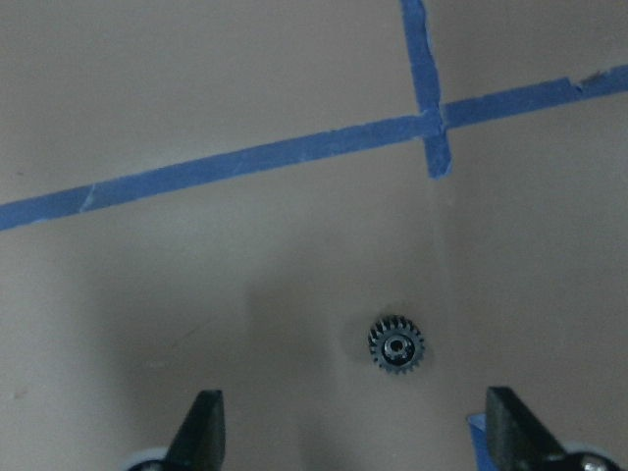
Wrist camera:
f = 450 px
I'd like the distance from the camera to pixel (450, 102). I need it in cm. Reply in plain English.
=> Close to 17.7 cm.
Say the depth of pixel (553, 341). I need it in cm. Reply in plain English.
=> Around 19.0 cm.
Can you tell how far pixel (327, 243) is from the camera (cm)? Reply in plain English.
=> 18.5 cm from the camera.
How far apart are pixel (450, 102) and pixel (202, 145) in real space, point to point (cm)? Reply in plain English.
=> Just about 9.8 cm.
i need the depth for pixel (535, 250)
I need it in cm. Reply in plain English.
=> That's 18.5 cm.
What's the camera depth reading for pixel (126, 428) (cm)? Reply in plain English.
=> 19.6 cm from the camera.
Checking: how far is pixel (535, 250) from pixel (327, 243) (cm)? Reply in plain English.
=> About 8.5 cm.
